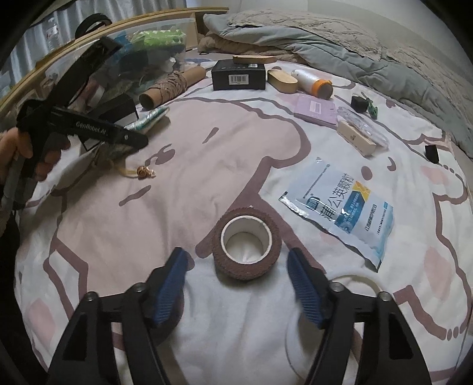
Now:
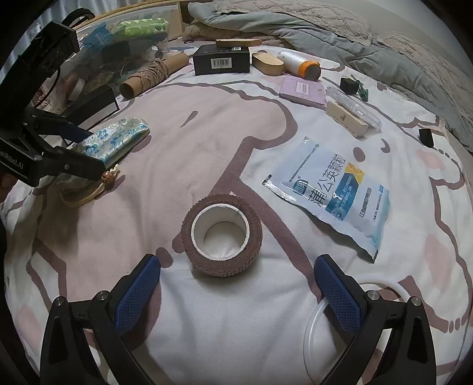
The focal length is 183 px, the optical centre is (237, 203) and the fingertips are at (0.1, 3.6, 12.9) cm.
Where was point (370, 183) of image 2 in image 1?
[376, 200]
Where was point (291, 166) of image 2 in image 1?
[304, 184]
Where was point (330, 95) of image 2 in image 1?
[341, 115]
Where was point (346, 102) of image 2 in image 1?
[356, 122]
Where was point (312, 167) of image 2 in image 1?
[323, 185]
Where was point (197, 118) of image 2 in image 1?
[217, 135]
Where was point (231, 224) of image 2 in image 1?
[250, 235]
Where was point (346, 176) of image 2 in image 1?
[353, 194]
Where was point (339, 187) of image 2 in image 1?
[347, 204]
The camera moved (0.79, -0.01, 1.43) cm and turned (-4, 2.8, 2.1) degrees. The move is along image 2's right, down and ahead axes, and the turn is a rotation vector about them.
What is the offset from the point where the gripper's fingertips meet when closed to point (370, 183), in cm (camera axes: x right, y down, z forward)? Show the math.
Match in image 1: (376, 200)
Lens distortion: too large to triangulate
Estimated depth ≈ 11.8 cm
Right of the camera ≈ 10.7 cm
Down from the camera ≈ -1.6 cm
Offset = (right, down, depth) − fingertips = (10.7, -1.6, 11.8) − (0.1, 3.6, 12.9) = (10.6, -5.2, -1.1) cm
If I closed now, would that point be between the fingertips? no
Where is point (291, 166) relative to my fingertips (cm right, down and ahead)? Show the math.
Match in image 1: (304, 184)
Lens distortion: small
With the camera's turn undone = (304, 184) rotated by (4, -2.8, -2.1) degrees = (294, 169)
Parallax in x = 294 − 291 = 3 px, too small to triangulate
Estimated depth ≈ 13.2 cm
Right of the camera ≈ 4.0 cm
Down from the camera ≈ -2.8 cm
Offset = (right, down, depth) − fingertips = (4.0, -2.8, 13.2) − (0.1, 3.6, 12.9) = (3.9, -6.4, 0.3) cm
If I closed now, would that point be between the fingertips? no
